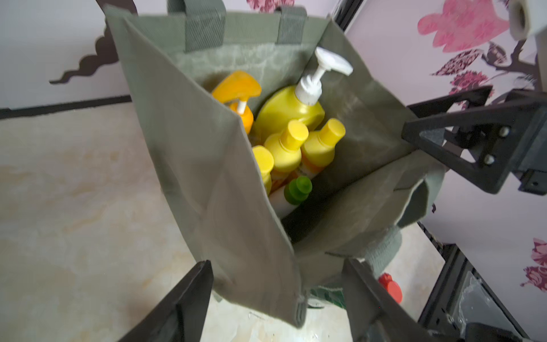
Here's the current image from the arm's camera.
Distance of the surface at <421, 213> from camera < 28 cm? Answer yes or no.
yes
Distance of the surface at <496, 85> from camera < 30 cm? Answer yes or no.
no
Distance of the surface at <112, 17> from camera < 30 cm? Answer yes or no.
yes
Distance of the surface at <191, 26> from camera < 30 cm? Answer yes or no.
yes
